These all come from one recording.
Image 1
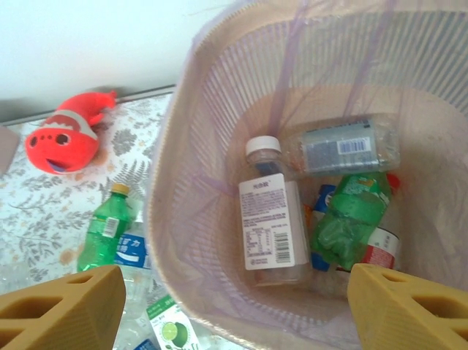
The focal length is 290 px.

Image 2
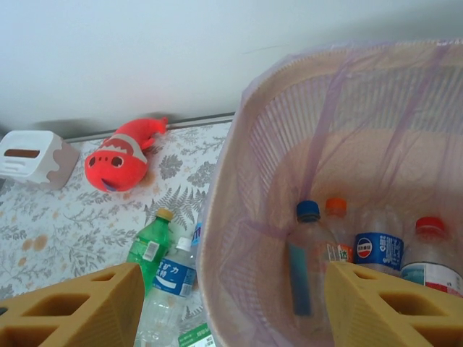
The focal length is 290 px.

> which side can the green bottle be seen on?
left
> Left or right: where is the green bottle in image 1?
right
